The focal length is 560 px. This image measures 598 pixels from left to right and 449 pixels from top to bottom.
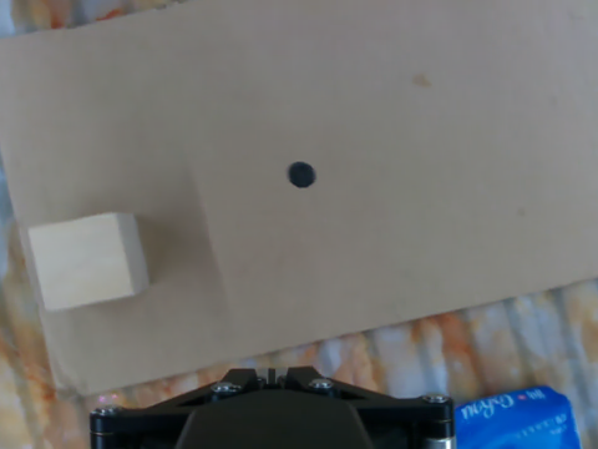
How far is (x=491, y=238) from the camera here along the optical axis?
18.36 inches

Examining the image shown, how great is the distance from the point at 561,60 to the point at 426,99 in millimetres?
115

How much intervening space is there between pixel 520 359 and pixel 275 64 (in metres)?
0.314

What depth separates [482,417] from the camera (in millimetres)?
441

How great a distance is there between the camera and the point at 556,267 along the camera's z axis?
1.544 feet

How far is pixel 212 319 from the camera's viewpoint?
0.450 meters

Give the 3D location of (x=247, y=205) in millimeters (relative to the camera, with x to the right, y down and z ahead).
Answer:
(-42, -16, 453)

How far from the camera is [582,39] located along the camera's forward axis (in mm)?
474

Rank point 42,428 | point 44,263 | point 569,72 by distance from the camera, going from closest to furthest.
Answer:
point 44,263, point 42,428, point 569,72

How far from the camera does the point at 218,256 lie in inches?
17.74

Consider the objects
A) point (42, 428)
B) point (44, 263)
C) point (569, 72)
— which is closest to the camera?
point (44, 263)

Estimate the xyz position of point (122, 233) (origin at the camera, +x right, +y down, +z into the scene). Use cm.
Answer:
(-12.5, 0.7, 39.4)

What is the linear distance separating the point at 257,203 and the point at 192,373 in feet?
0.482

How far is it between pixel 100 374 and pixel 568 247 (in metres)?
0.393

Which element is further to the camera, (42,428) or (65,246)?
(42,428)

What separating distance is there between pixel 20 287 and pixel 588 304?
0.465m

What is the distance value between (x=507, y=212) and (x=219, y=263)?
0.238m

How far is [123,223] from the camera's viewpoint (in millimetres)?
404

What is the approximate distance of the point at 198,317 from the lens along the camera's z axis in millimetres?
449

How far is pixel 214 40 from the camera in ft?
1.491

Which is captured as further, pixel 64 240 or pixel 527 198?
pixel 527 198

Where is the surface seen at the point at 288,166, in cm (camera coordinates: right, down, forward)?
(-0.9, -4.7, 45.5)

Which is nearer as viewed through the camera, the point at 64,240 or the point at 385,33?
the point at 64,240
